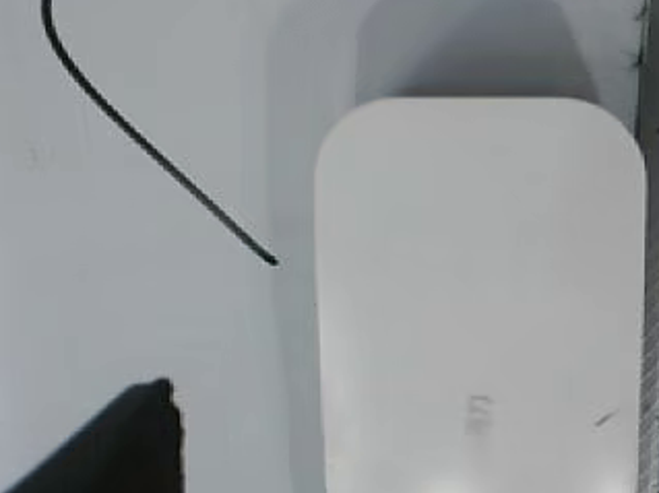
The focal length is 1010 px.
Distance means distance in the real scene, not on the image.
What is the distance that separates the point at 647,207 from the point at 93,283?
123 mm

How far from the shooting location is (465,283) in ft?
0.60

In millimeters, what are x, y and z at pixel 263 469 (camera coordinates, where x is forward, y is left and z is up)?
(239, 15, -52)

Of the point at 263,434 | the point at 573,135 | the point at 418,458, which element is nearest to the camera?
the point at 573,135

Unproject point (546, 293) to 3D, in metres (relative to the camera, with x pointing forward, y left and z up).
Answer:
(0.180, -0.039, -0.009)

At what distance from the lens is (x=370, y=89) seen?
20.8 centimetres

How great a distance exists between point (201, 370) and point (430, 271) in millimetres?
73

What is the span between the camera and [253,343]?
0.755ft

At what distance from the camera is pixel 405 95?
206 millimetres

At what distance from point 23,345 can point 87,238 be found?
0.03 meters

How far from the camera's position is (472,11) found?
7.79 inches

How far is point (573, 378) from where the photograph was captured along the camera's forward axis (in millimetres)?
183

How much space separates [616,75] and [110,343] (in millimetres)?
127

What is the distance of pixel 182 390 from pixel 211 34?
0.269 feet

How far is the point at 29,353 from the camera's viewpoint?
0.798ft

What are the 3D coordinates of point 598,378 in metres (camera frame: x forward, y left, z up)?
(0.182, -0.049, -0.024)

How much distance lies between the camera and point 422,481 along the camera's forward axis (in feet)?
0.65

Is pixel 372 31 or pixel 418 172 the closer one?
pixel 418 172

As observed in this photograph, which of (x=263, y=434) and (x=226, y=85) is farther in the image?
(x=263, y=434)

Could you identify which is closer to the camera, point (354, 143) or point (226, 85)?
point (354, 143)

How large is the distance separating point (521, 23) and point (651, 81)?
28mm

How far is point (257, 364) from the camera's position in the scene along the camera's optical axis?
232mm

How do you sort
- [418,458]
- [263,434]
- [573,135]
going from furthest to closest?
1. [263,434]
2. [418,458]
3. [573,135]
